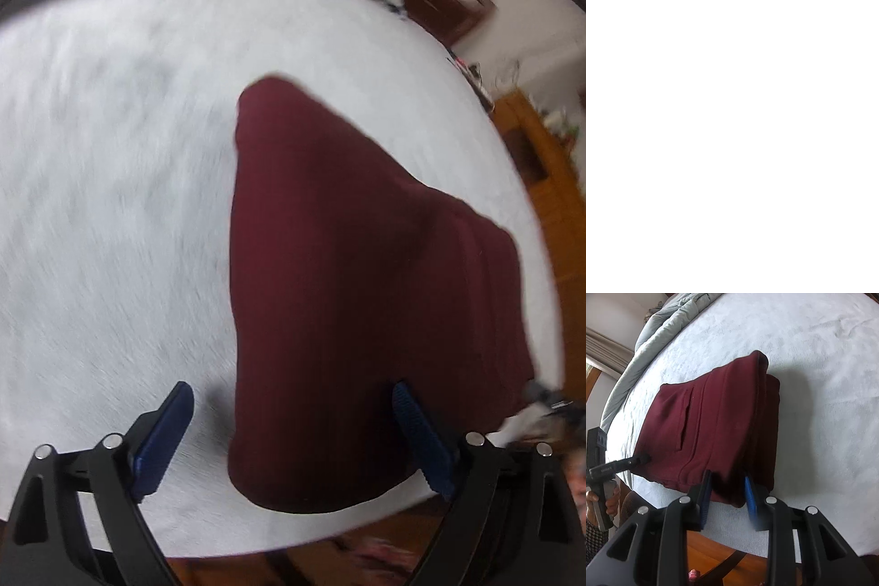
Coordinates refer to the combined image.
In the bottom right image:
Of the surface at x=720, y=477 and the surface at x=786, y=490, the one sitting further away is the surface at x=786, y=490.
Between the surface at x=637, y=412 and the surface at x=822, y=506, the lens is nearest to the surface at x=822, y=506.
Comparing the surface at x=656, y=477 and the surface at x=647, y=393, the smaller distance from the camera belongs to the surface at x=656, y=477.
The straight-line distance between the surface at x=720, y=477 and the surface at x=637, y=412 is 539 millimeters.
The camera is separated from the surface at x=776, y=391 by 185 millimeters.
